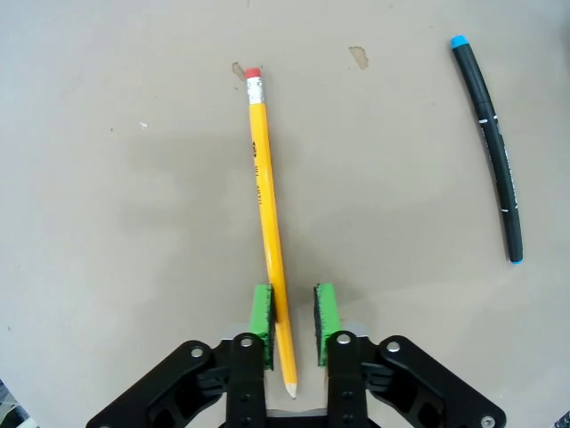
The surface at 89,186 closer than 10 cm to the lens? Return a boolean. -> False
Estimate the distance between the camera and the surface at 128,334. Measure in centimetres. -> 16.9
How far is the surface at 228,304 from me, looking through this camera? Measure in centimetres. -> 16.5
